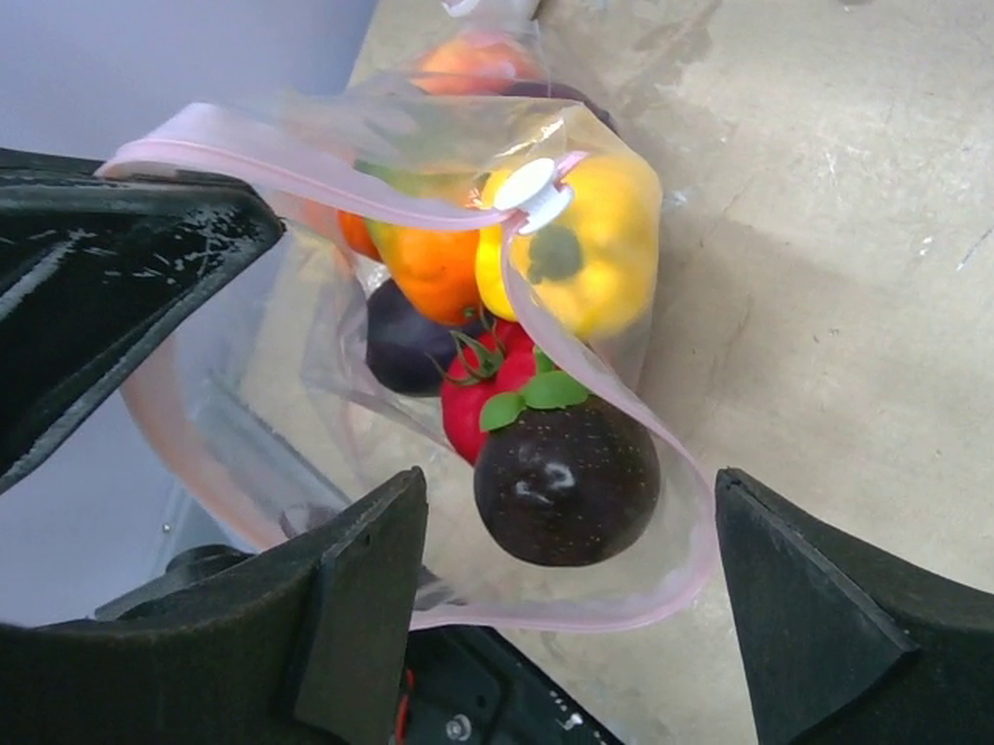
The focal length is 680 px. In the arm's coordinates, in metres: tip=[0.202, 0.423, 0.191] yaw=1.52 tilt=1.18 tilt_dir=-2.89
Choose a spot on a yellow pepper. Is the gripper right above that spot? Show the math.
Yellow pepper: pixel (587, 263)
Going straight down, the gripper lands at: (814, 530)
Gap right in the image ≈ -0.033 m
Gap up in the image ≈ 0.087 m
Image right, in the arm's axes = (cos(yaw), sin(yaw)) = (cos(1.52), sin(1.52)) = (0.051, 0.999)
Image up, in the arm's axes = (-sin(yaw), cos(yaw)) = (-0.999, 0.051)
Move = gap right · image right + gap up · image up = -0.033 · (0.051, 0.999) + 0.087 · (-0.999, 0.051) = (-0.089, -0.029) m
Goal = tip + move = (0.202, 0.423) + (-0.089, -0.029) = (0.113, 0.394) m
Length of the move = √((-0.089)² + (-0.029)²) = 0.094 m
Lined up (within 0.02 m)? 0.094 ≥ 0.02, so no
